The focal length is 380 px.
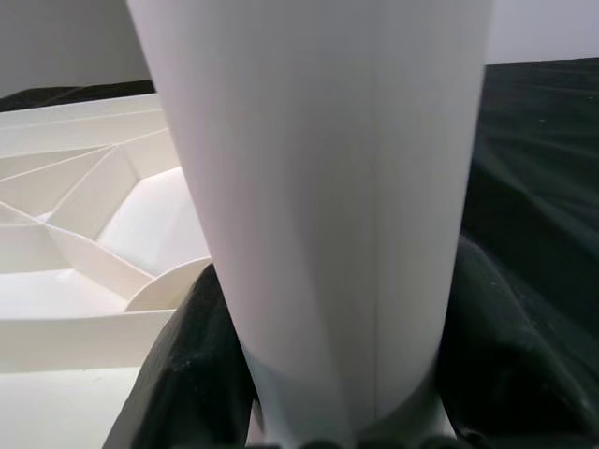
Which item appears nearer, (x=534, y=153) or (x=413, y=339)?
(x=413, y=339)

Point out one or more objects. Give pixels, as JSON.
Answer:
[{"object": "white leg", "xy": [318, 188]}]

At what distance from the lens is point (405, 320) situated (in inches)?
2.14

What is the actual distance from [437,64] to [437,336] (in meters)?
0.040

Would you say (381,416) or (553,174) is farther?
(553,174)

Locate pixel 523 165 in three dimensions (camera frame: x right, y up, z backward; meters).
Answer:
(0.172, 0.042, -0.289)

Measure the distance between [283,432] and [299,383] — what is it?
0.63 inches

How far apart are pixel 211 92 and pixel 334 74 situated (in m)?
0.016

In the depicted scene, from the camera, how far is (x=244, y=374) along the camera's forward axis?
0.063 m

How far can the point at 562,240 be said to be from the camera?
22.0 centimetres

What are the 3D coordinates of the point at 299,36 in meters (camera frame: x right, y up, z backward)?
(0.000, 0.021, -0.043)

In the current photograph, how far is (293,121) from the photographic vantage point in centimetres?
4.9

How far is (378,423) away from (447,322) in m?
0.021

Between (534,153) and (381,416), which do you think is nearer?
(381,416)

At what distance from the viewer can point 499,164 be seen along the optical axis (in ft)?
0.959

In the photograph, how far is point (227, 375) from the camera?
58 millimetres

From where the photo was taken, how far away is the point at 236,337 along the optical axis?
61 mm

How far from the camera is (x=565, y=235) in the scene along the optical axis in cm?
22.4
